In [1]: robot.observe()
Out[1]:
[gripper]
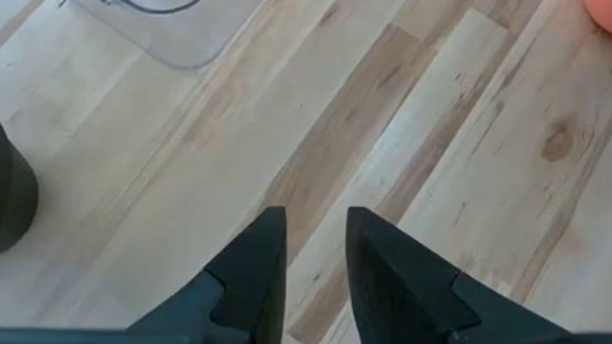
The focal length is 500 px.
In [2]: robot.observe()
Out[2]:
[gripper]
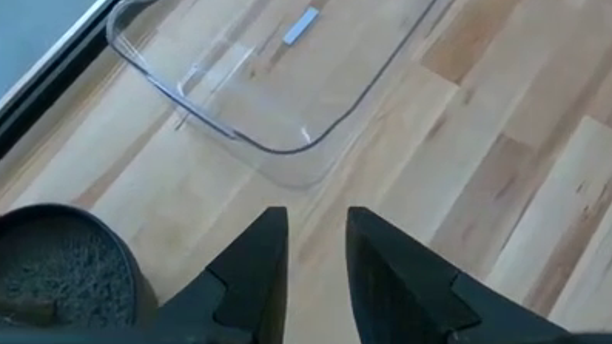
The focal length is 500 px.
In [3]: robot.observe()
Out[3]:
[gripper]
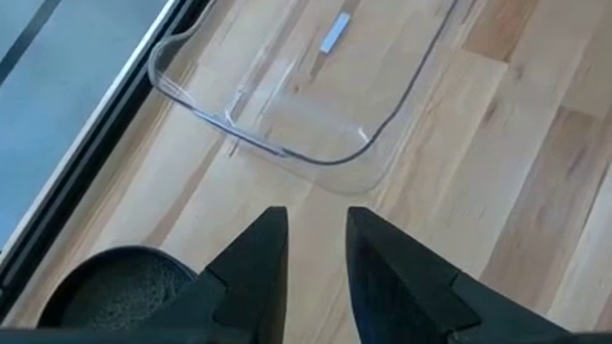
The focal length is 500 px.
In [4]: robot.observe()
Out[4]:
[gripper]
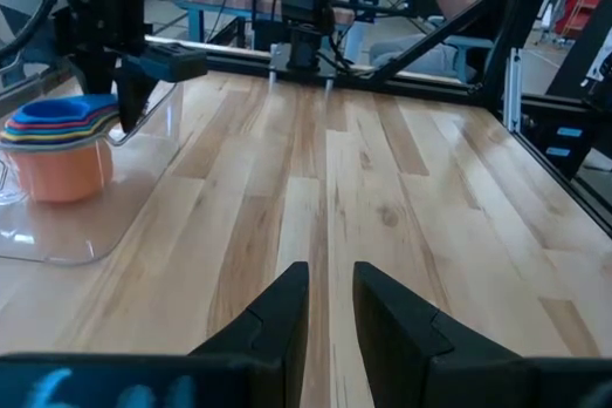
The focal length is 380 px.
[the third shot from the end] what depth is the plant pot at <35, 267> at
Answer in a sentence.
Seen from the camera, the plant pot at <35, 267> lies at a depth of 0.294 m.

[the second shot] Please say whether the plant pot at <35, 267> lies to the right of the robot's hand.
No.

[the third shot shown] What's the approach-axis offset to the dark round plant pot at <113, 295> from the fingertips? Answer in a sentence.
The dark round plant pot at <113, 295> lies ahead of the gripper tips, along the gripper axis, by 0.163 m.

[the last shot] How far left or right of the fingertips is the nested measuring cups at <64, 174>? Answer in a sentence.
To be in line with the nested measuring cups at <64, 174>, the fingertips should slide 0.215 m to the left.

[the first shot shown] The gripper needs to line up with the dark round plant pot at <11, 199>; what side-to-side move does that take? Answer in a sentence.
The horizontal offset in the image from the tool tip to the dark round plant pot at <11, 199> is 0.164 m to the left.

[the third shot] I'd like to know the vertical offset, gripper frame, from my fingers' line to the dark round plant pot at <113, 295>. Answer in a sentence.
In the gripper frame, the vertical correction needed to align with the dark round plant pot at <113, 295> is 0.139 m down.

